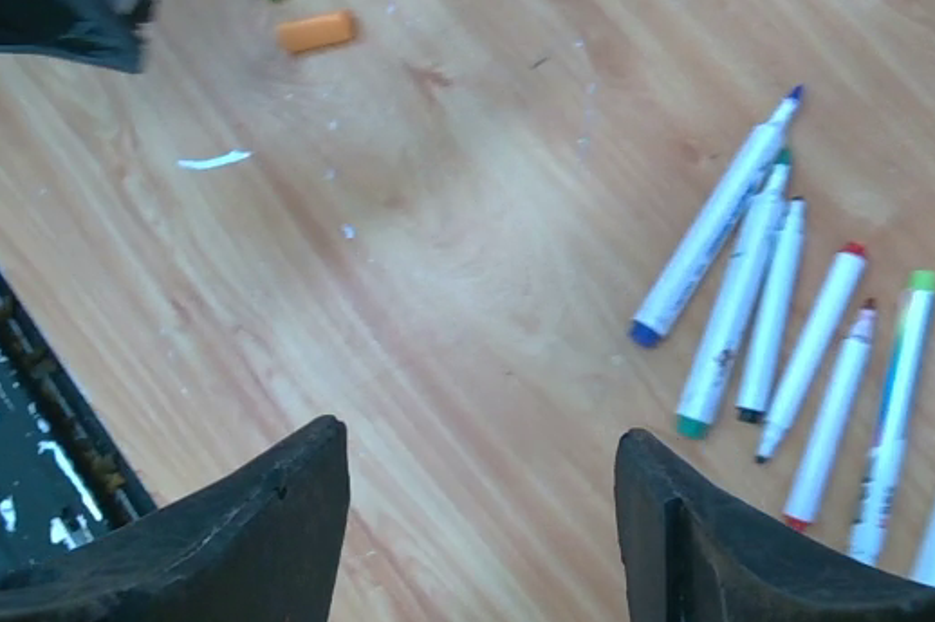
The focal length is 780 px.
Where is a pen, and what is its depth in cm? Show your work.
Position in the image: (722, 210)
Endpoints: (639, 344), (797, 88)
Span in the image = √((797 − 639)² + (344 − 88)²) = 301 px
Physical span ≈ 11.2 cm
Distance = focal length × physical span / span in the image = 780 × 11.2 / 301 = 29.0 cm
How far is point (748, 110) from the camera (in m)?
0.29
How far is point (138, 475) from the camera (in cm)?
32.8
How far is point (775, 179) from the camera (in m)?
0.28
